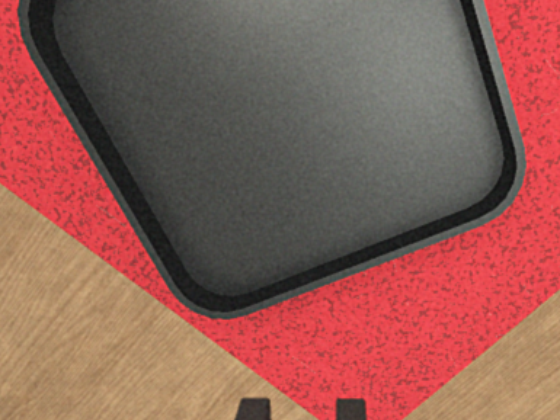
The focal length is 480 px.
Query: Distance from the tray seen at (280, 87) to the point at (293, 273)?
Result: Approximately 15.2 centimeters.
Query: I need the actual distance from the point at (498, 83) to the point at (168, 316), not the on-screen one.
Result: roughly 111.6 centimeters
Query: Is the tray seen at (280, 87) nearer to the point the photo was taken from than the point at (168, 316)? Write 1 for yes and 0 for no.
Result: 1
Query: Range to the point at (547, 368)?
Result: Depth: 120.8 centimeters.
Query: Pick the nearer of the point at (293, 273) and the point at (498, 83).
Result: The point at (498, 83), by the look of it.
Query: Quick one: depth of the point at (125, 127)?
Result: 39.6 centimeters or so.
